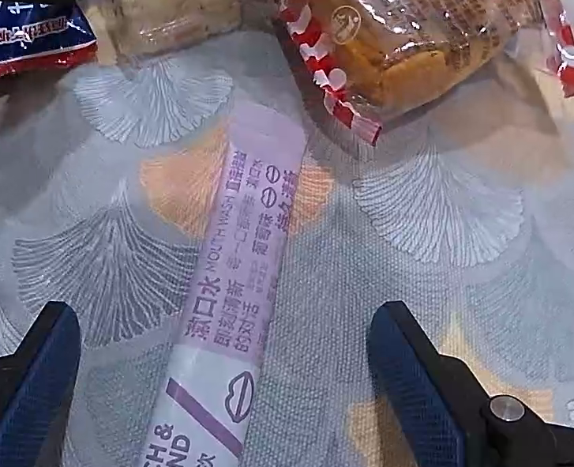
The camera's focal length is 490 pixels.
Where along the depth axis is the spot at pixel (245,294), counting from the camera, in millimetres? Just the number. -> 120
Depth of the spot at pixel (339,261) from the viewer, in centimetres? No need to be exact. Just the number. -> 13
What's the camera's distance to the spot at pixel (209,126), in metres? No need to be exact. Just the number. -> 0.15
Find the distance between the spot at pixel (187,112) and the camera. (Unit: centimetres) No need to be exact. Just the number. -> 15
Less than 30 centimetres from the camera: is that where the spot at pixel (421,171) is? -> Yes
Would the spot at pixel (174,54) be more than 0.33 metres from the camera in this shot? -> No
